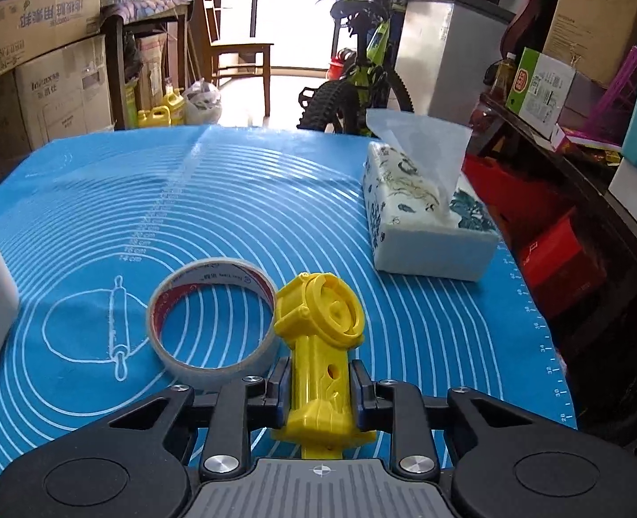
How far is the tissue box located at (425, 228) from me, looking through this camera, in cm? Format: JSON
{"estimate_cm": 21.2}
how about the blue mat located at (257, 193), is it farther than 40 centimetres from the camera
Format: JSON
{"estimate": false}
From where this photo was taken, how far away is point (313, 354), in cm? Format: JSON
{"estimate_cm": 12.1}
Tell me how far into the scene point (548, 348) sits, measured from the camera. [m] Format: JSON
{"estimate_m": 0.203}
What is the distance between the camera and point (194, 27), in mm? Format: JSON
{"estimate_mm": 1360}
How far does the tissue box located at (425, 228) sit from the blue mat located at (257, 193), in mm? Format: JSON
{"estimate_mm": 166}
